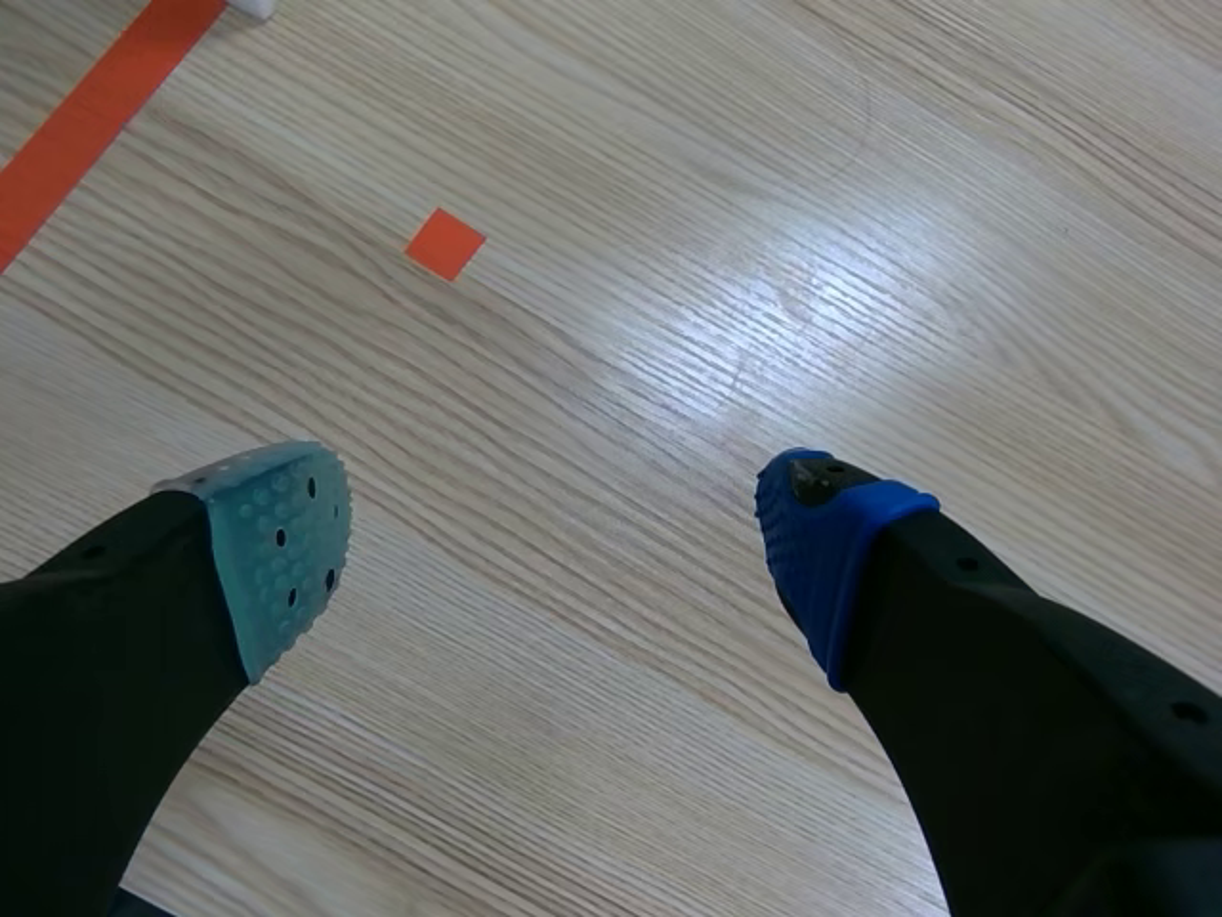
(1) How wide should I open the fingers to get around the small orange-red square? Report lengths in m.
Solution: 0.019 m.
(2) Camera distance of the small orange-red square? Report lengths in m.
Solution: 0.254 m.
